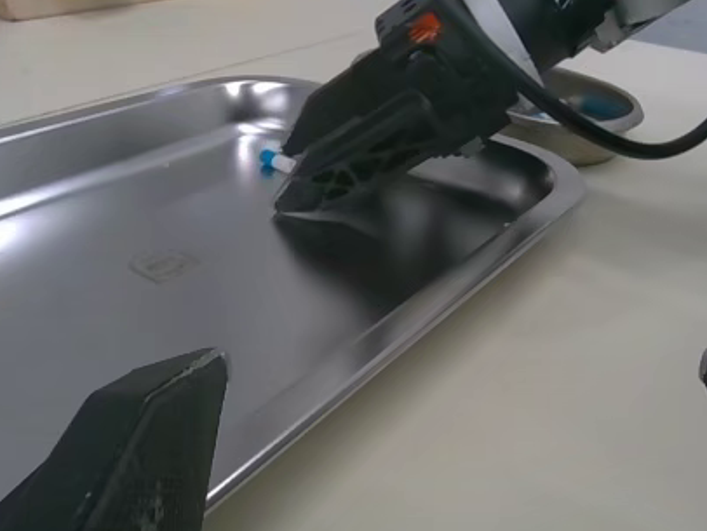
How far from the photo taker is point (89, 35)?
0.541 meters

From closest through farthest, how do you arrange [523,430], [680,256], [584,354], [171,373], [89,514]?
[89,514], [171,373], [523,430], [584,354], [680,256]

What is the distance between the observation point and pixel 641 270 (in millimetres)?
262

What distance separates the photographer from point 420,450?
17.5cm

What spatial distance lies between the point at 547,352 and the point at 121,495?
0.559ft

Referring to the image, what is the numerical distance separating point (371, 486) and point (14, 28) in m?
0.518

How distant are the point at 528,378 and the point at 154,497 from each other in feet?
0.489

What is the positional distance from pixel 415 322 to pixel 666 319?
105 mm

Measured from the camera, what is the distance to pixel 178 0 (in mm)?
672

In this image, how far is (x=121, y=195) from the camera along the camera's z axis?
301mm

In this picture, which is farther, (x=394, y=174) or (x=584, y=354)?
(x=394, y=174)

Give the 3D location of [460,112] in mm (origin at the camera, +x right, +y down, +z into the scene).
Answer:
(40, -57, 256)

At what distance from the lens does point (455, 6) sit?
228mm

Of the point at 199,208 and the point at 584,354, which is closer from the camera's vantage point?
the point at 584,354

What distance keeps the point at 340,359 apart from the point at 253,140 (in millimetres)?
219

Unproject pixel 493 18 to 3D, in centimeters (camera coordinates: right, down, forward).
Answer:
(4.9, -8.5, 23.8)

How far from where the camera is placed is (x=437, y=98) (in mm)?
253

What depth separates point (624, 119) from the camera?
1.145 ft

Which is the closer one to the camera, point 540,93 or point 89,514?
point 89,514

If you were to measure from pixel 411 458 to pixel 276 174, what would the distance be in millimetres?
185

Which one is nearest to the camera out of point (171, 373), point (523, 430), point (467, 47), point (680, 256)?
point (171, 373)

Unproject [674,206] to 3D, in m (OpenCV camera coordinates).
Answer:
(0.154, -0.028, 0.318)

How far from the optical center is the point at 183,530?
81mm
